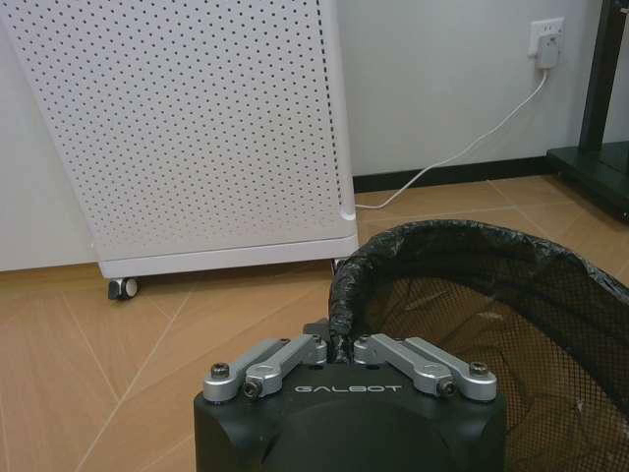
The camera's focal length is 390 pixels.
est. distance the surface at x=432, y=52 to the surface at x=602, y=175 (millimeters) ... 548
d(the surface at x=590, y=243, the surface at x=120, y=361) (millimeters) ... 967
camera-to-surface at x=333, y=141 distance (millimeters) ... 692
